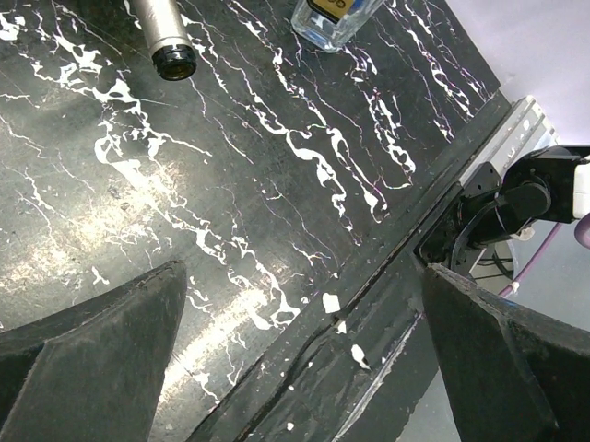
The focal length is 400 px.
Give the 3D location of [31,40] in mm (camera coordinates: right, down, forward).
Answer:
(-200, -137, 308)

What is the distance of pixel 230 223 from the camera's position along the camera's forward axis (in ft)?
1.143

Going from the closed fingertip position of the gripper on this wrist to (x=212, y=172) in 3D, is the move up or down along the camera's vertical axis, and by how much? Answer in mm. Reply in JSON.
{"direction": "up", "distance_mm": 61}

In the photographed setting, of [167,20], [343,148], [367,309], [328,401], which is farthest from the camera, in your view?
[343,148]

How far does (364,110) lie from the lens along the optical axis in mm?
454

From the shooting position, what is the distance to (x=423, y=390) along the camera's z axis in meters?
0.400

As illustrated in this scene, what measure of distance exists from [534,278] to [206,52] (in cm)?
49.9

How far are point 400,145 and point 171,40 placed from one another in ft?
0.967

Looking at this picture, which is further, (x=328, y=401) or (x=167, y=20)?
(x=328, y=401)

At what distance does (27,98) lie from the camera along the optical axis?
298mm

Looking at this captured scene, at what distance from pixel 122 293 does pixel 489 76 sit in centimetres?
64.1

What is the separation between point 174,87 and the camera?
354 millimetres

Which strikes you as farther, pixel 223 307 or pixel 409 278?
pixel 409 278

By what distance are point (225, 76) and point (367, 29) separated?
0.215 meters

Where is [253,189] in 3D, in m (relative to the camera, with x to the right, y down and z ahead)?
(-0.037, -0.029, 0.366)

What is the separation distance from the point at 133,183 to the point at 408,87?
35.5 centimetres

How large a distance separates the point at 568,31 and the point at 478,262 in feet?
1.158

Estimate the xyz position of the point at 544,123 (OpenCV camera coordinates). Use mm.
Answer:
(410, -160, 636)

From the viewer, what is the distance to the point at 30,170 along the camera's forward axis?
0.945ft

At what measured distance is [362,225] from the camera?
415 mm

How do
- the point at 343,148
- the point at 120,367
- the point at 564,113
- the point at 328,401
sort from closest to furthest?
the point at 120,367
the point at 328,401
the point at 343,148
the point at 564,113

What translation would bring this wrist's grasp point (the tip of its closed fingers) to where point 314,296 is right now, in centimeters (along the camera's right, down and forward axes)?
(1.6, 5.1, 22.3)

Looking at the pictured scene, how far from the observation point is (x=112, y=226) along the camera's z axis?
30.4 cm

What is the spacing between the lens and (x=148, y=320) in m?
0.118

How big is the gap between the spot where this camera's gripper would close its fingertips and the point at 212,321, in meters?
0.195

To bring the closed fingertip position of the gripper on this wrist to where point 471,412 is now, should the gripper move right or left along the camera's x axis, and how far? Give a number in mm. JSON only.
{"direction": "right", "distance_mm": 44}

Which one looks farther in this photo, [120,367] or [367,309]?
[367,309]
